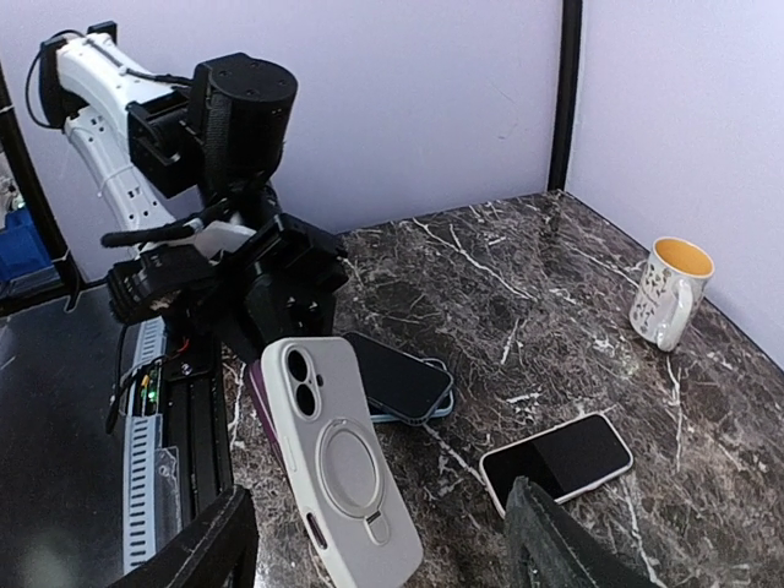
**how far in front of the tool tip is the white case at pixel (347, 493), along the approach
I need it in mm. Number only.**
75

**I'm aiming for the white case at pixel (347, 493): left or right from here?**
left

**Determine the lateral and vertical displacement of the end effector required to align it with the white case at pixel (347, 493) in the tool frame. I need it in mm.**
left: 18, then down: 92

